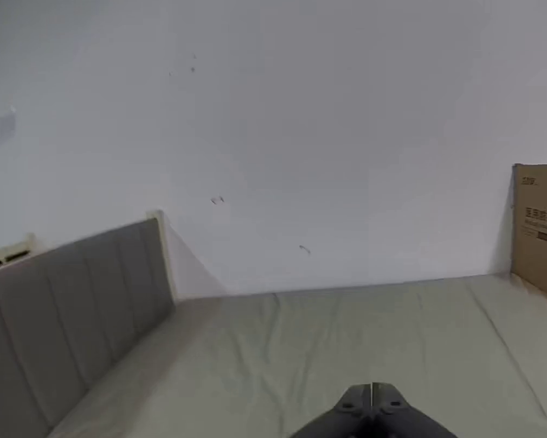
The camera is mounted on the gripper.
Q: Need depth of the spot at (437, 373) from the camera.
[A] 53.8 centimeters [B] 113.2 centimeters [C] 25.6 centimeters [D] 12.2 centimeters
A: [A] 53.8 centimeters
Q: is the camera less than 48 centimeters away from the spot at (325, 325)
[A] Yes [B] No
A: [B] No
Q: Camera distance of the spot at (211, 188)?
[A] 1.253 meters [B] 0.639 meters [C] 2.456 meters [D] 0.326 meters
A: [A] 1.253 meters
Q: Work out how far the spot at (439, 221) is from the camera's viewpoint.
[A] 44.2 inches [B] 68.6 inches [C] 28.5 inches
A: [A] 44.2 inches
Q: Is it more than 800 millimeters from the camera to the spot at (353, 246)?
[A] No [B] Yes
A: [B] Yes
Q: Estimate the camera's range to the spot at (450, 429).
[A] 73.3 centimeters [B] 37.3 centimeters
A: [B] 37.3 centimeters
